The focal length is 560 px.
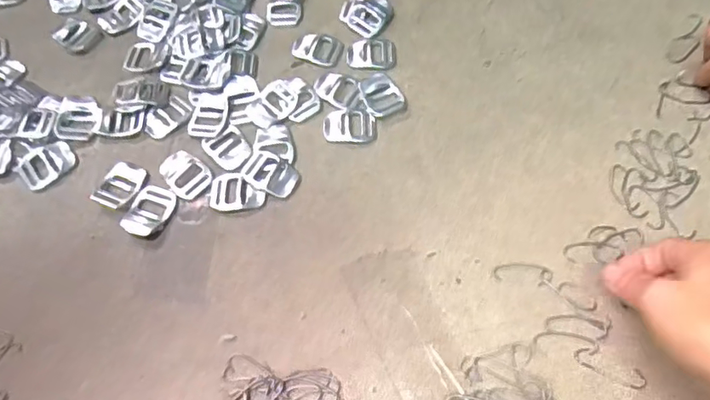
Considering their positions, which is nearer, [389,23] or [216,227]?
[216,227]

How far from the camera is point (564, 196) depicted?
0.386 m

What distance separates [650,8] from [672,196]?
18.3cm

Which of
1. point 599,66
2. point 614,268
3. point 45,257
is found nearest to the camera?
point 614,268

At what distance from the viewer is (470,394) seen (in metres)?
0.327

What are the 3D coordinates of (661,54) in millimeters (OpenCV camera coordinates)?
(240, -114, 439)

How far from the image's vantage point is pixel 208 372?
33.9 centimetres

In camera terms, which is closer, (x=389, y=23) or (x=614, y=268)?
(x=614, y=268)

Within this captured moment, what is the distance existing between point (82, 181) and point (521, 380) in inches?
13.06

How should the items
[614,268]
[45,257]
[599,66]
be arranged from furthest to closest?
[599,66] → [45,257] → [614,268]

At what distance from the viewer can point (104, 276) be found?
1.226 ft

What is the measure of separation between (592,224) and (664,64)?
0.157 meters

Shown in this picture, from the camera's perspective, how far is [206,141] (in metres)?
0.417

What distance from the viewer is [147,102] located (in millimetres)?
436

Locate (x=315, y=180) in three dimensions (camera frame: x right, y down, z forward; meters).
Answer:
(-0.028, -0.014, 0.400)

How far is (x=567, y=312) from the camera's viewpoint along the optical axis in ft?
1.138

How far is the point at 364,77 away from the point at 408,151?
75mm

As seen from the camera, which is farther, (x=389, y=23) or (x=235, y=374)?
(x=389, y=23)

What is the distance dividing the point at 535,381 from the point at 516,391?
1.3cm

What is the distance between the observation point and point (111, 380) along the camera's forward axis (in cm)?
34.2

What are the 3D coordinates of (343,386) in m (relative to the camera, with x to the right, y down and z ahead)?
(-0.007, 0.111, 0.332)

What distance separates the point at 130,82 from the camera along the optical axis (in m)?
0.447

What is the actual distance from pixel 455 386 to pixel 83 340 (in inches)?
9.15
